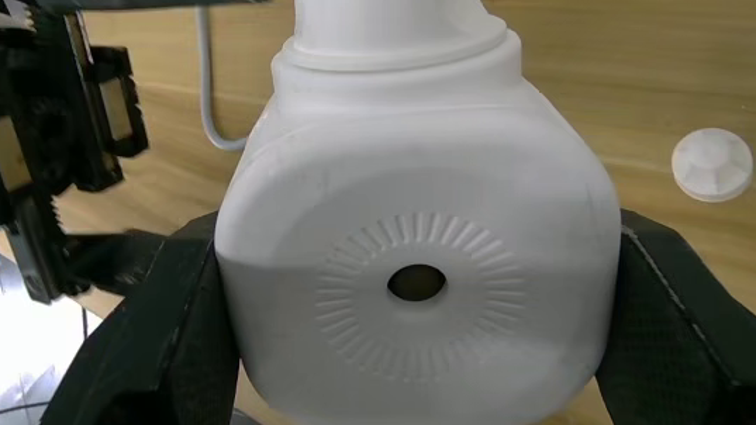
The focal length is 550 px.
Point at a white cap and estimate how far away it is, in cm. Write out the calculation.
Location: (711, 161)
Edge pixels: (712, 128), (712, 201)
Size in pixels = 201 - 128 = 73 px
True size: about 3.0 cm
Distance = focal length * true size / size in pixels = 550 * 3.0 / 73 = 22.6 cm
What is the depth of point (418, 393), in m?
0.085
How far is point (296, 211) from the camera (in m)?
0.072
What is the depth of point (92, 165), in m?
0.174
